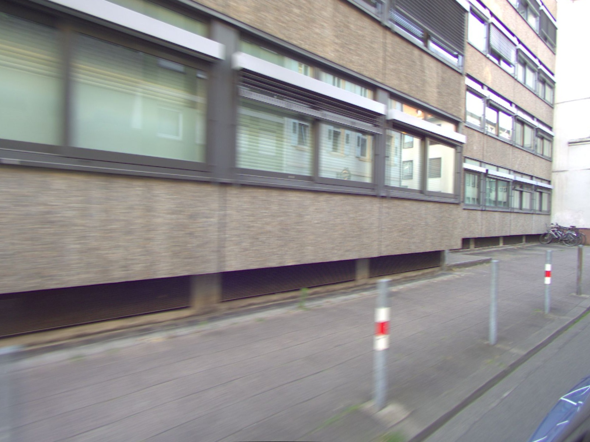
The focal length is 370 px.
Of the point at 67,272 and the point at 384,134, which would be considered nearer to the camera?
the point at 67,272

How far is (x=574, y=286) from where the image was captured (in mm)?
8204

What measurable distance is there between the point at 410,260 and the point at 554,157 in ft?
62.9

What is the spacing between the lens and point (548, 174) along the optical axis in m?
21.5

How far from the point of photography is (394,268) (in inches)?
311

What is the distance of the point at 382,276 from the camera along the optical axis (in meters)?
7.57

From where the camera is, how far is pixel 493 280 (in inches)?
333

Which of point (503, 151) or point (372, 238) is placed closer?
point (372, 238)

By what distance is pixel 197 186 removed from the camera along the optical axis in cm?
429

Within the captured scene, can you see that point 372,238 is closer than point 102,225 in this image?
No

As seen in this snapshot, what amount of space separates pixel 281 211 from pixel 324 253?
3.60ft

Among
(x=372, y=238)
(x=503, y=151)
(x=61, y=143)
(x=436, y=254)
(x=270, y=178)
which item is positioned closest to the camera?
(x=61, y=143)

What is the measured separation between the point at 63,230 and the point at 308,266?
3773 millimetres

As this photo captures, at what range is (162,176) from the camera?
3961 mm

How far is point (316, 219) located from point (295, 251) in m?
0.61

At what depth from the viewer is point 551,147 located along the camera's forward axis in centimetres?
2271

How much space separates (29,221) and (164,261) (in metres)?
1.34

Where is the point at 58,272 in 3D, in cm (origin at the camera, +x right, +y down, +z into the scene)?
(-220, 46, 330)

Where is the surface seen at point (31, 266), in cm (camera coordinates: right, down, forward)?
(-236, 40, 318)

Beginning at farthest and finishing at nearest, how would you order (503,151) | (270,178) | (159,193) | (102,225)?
1. (503,151)
2. (270,178)
3. (159,193)
4. (102,225)

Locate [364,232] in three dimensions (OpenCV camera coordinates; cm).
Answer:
(124, 19, 656)

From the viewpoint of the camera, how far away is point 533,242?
2027 centimetres

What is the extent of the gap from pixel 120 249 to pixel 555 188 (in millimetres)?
25317
